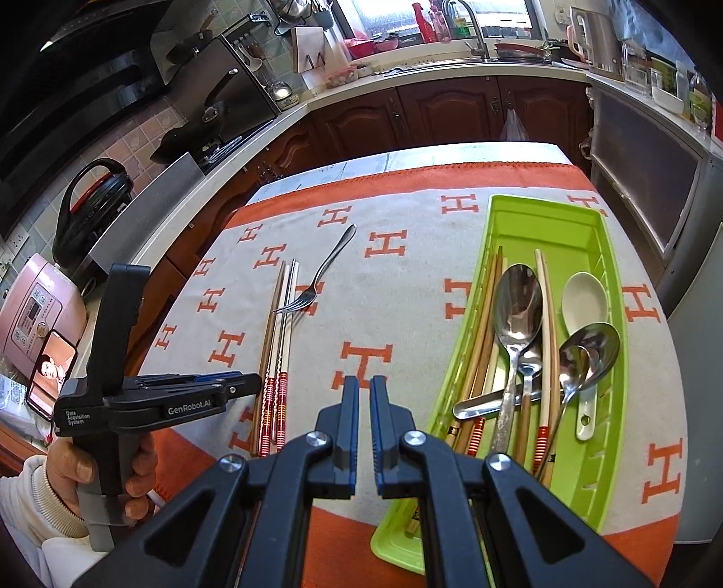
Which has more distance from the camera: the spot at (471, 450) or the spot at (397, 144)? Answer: the spot at (397, 144)
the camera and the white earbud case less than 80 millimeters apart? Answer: no white earbud case visible
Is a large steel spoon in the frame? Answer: yep
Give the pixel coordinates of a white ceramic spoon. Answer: (585, 303)
